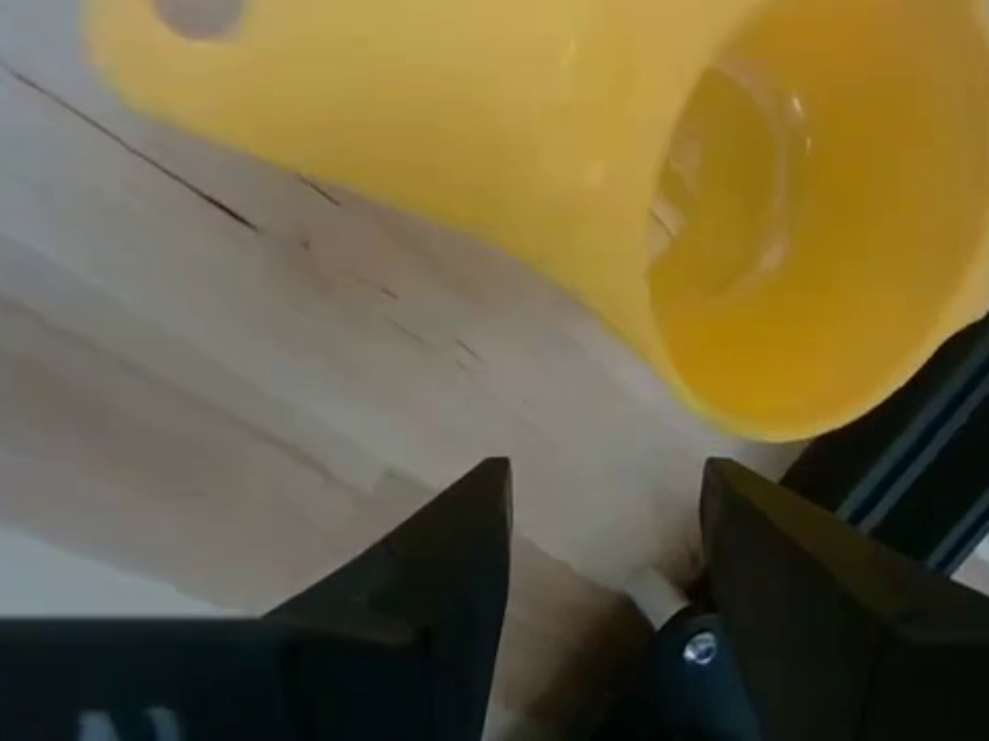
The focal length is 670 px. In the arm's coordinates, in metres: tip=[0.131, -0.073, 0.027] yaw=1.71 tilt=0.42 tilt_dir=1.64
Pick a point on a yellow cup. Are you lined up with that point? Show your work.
Yellow cup: pixel (732, 157)
Going straight down, the gripper lands at: (512, 384)
Error right in the image ≈ 0.049 m
Error up in the image ≈ 0.047 m
Image right, in the arm's axes = (cos(yaw), sin(yaw)) = (cos(1.71), sin(1.71)) = (-0.139, 0.990)
Image up, in the arm's axes = (-sin(yaw), cos(yaw)) = (-0.990, -0.139)
Move = error right × image right + error up × image up = 0.049 × (-0.139, 0.990) + 0.047 × (-0.990, -0.139) = (-0.053, 0.042) m
Target = tip + move = (0.131, -0.073) + (-0.053, 0.042) = (0.078, -0.031) m
Length of the move = √((-0.053)² + 0.042²) = 0.068 m
Lined up (within 0.02 m)? 0.068 ≥ 0.02, so no
